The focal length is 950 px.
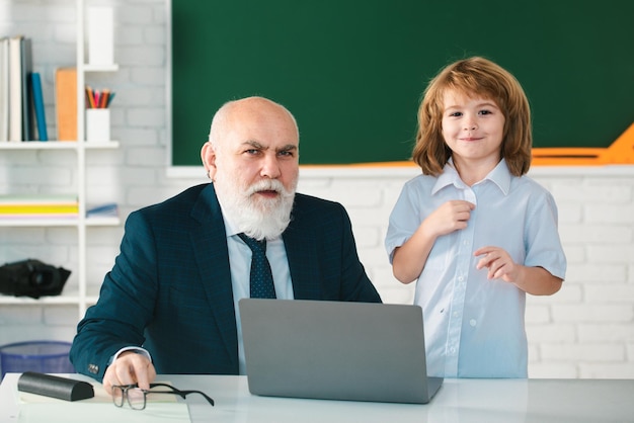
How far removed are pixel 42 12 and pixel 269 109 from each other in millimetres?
1953

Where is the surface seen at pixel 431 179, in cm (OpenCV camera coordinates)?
(30, -8, 250)

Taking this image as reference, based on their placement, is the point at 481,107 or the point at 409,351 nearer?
the point at 409,351

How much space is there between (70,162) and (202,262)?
1883 mm

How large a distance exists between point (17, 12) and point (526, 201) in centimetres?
233

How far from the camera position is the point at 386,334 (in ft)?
5.36

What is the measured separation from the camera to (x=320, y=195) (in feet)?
12.6

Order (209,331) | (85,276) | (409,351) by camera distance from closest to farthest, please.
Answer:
(409,351)
(209,331)
(85,276)

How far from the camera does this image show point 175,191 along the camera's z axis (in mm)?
3820

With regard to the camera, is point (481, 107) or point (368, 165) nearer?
point (481, 107)

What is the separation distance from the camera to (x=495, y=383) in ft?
6.17

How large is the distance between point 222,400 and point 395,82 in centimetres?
233

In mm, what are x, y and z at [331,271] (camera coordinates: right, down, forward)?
(35, 145, 2295)

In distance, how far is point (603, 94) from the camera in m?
3.85

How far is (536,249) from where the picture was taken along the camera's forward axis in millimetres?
2342

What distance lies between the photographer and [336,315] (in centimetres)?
163

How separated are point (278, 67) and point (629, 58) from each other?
55.8 inches

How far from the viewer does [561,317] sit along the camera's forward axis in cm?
388

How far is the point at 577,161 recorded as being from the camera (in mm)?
3844

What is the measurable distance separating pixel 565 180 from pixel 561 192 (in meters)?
0.05

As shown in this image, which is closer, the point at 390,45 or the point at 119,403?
the point at 119,403

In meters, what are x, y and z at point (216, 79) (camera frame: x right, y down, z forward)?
(-0.40, -0.53, 3.79)

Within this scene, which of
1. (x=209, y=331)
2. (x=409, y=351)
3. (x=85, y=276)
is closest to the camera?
(x=409, y=351)
